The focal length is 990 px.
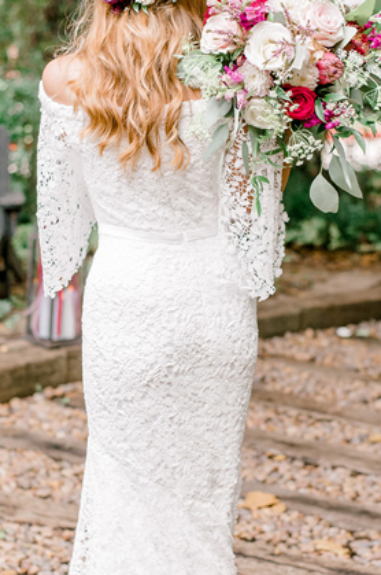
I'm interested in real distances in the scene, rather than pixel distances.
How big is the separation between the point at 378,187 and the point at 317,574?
5.69 m

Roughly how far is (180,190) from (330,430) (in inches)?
104

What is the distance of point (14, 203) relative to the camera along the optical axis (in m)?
6.08

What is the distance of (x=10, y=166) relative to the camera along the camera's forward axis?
6.97 meters

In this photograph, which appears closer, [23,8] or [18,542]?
[18,542]

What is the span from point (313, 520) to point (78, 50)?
7.10ft

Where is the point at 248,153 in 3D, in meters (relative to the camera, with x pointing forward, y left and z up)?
(2.18, -0.13, 0.29)

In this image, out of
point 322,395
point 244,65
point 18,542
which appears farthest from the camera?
point 322,395

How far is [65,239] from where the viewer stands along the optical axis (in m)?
2.52

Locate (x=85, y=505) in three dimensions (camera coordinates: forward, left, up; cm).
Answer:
(244, 26, -53)

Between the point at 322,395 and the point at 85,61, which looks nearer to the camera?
the point at 85,61

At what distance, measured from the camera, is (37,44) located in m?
8.69

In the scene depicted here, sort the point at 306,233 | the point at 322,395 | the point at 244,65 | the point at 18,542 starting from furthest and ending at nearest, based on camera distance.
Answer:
1. the point at 306,233
2. the point at 322,395
3. the point at 18,542
4. the point at 244,65

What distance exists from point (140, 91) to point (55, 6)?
265 inches

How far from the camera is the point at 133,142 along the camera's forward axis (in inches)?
85.2

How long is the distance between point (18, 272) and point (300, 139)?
4.57 m

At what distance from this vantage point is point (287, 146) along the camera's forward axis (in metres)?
2.25

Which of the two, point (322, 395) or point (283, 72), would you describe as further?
point (322, 395)

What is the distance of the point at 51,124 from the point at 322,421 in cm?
283

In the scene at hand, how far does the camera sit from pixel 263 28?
2.06 m

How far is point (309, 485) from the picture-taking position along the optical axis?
405 cm

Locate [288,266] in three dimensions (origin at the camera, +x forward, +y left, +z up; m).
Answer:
(7.68, -0.76, 0.16)

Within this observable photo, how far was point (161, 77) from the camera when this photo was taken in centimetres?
215
